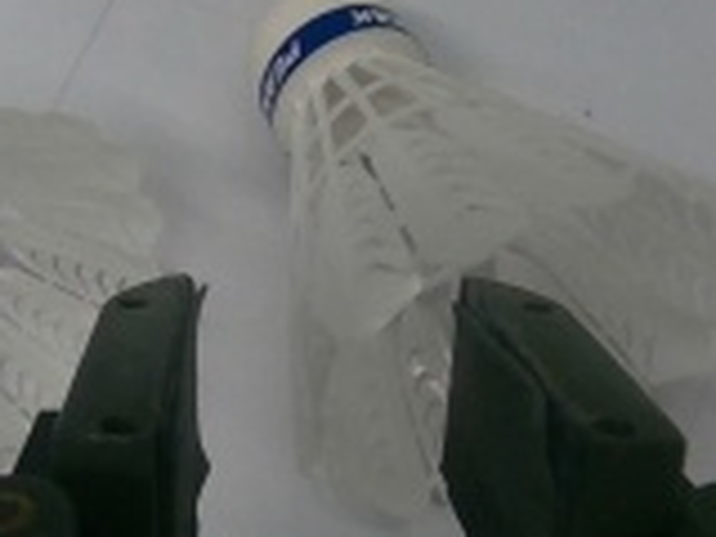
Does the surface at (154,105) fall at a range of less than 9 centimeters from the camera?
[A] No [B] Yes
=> A
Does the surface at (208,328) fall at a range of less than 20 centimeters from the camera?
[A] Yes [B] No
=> A
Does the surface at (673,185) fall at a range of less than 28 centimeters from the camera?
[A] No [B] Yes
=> B
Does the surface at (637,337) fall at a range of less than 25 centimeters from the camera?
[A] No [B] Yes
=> B
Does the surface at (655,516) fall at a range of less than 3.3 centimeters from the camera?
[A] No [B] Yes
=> A
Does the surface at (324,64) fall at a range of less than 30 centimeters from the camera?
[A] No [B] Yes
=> B
